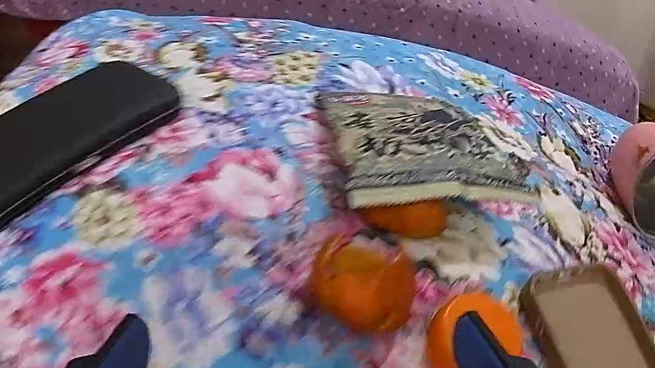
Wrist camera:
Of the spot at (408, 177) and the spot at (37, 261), the spot at (37, 261) is lower.
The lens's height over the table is 130 mm.
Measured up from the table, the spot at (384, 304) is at 17 mm.
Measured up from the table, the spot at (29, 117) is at 15 mm.
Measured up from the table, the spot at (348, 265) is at 21 mm.
